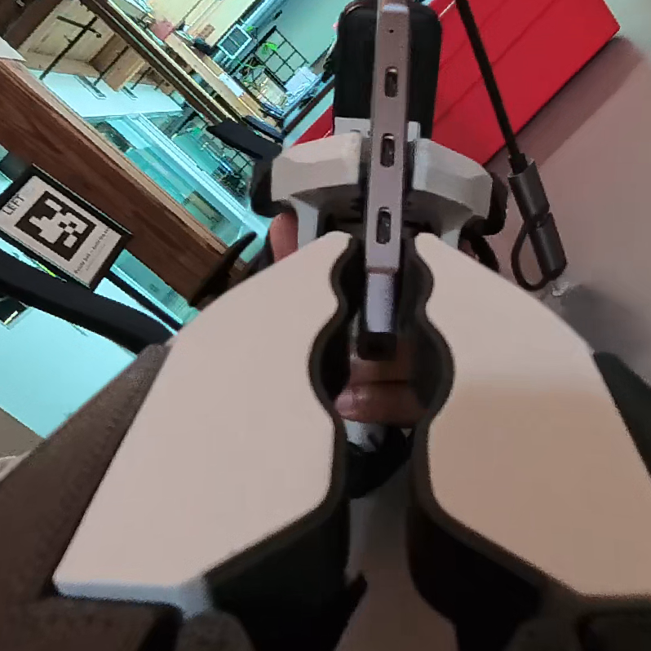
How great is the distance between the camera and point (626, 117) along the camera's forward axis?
35.2 cm

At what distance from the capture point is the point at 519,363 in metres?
0.093

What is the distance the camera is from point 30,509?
0.252ft

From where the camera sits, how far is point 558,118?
1.434 feet

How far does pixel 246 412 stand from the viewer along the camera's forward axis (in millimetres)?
87

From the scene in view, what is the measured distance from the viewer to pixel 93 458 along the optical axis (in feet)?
0.269

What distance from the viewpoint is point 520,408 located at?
8.6cm

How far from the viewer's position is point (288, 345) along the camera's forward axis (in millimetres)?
98
